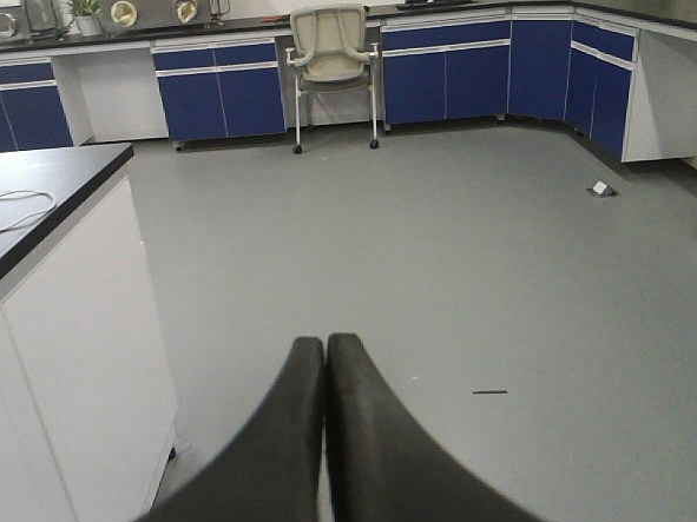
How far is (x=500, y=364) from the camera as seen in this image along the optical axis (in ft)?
5.56

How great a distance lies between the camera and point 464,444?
143.8cm

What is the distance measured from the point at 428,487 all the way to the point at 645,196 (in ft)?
9.48

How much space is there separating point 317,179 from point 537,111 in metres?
1.48

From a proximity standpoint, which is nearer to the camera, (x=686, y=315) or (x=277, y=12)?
(x=686, y=315)

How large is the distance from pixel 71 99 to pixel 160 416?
10.252ft

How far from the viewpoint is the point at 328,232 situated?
256.1 cm

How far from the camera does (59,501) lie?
2.958 ft

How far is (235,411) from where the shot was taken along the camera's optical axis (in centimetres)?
158.6

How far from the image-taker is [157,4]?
11.564ft

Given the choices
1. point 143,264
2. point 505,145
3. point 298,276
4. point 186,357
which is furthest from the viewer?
point 505,145

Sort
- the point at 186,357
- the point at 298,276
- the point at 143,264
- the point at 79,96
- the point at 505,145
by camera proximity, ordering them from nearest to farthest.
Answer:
the point at 143,264 < the point at 186,357 < the point at 298,276 < the point at 505,145 < the point at 79,96

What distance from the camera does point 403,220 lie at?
8.543ft

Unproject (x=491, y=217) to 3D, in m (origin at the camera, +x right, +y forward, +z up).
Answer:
(0.621, 2.570, 0.192)

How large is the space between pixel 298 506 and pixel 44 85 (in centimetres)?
418.8

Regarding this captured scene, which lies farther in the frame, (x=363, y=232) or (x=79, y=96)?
(x=79, y=96)

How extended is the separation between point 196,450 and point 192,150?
279.7 cm

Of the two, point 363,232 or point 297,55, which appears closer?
point 363,232

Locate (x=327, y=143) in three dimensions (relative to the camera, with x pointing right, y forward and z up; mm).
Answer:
(-140, 3794, 777)

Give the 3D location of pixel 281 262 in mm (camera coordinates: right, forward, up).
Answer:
(-271, 2340, -5)

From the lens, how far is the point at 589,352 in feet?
5.62

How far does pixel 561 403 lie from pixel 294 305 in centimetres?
91.2

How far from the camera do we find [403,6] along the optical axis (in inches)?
149.09
